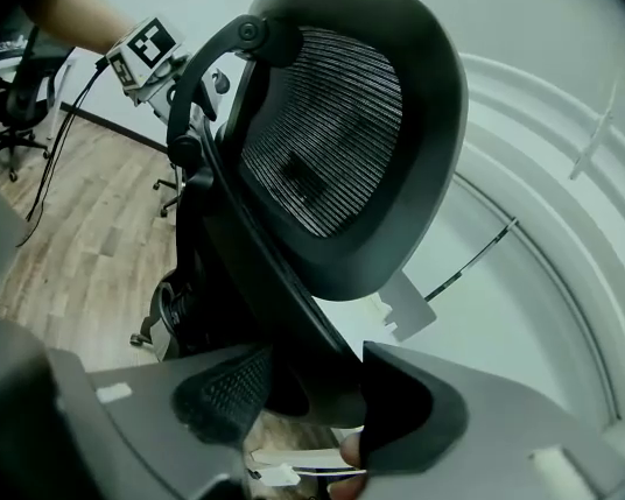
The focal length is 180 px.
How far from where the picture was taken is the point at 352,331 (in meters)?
0.610

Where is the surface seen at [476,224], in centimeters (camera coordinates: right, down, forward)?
(104.2, -17.9, 87.4)

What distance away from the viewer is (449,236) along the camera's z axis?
97.1 centimetres

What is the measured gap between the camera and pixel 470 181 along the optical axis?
0.917 m

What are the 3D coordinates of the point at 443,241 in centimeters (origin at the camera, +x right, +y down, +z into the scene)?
(85.4, -6.3, 98.8)

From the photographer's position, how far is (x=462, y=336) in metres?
0.788

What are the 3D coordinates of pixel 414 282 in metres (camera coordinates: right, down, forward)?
(0.675, 0.211, 1.050)

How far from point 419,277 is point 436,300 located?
182 mm

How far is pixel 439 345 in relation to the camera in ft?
2.818

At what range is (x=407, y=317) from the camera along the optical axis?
0.772 meters

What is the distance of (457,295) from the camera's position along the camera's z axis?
2.849ft

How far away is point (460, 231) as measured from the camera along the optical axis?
0.936 m

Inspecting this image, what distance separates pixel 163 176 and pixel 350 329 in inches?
88.28

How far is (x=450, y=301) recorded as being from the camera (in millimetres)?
886
